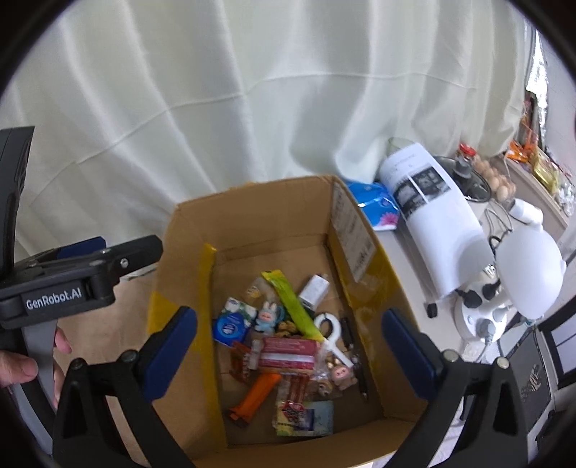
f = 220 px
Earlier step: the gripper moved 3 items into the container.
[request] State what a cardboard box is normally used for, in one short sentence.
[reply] It is used for storing or carrying things.
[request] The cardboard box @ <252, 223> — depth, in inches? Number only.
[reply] 13.9
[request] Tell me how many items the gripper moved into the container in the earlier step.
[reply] 3 items
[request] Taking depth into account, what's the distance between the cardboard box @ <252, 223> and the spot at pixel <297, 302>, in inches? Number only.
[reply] 5.7
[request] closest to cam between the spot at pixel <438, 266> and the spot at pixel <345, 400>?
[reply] spot at pixel <345, 400>
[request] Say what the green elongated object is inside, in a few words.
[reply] The cardboard box.
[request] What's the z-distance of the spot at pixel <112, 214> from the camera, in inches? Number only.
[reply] 13.9
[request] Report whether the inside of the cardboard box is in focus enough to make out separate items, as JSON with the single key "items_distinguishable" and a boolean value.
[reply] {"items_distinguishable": true}
